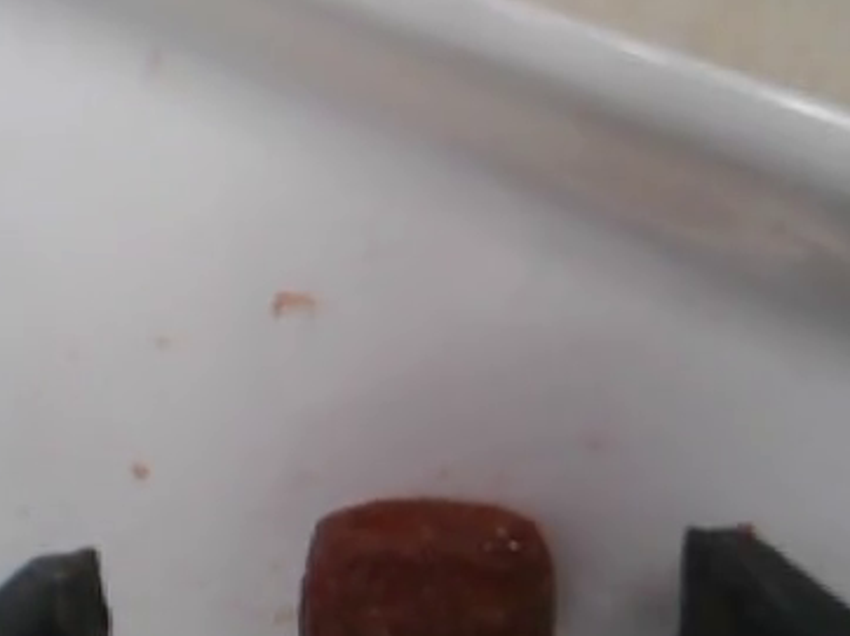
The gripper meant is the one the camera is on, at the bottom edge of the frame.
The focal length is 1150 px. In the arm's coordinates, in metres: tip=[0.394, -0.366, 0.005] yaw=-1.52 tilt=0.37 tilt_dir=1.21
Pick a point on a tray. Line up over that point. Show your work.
Tray: at (153, 224)
Going straight down, the gripper lands at: (401, 607)
Offset right in the picture ≈ -0.040 m
Offset up in the picture ≈ 0.037 m
Picture right, in the arm's axes = (cos(yaw), sin(yaw)) = (cos(-1.52), sin(-1.52)) = (0.051, -0.999)
Picture up, in the arm's axes = (-sin(yaw), cos(yaw)) = (0.999, 0.051)
Move = offset right × picture right + offset up × picture up = -0.040 × (0.051, -0.999) + 0.037 × (0.999, 0.051) = (0.035, 0.042) m
New position = tip + move = (0.394, -0.366) + (0.035, 0.042) = (0.429, -0.324) m
Length of the move = √(0.035² + 0.042²) = 0.055 m
Lined up already (within 0.02 m)? 0.055 ≥ 0.02, so no
